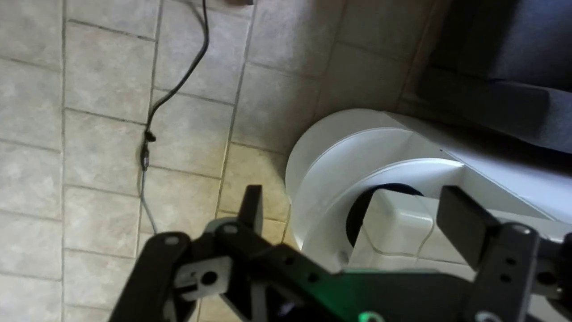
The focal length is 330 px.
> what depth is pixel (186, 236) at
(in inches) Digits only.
4.4
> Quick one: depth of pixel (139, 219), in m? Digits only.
1.348
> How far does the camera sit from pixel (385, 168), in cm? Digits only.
70.2
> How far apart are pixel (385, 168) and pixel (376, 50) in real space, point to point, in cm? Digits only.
64.4
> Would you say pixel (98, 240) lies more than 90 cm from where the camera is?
Yes.
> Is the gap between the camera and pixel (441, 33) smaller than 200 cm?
Yes.
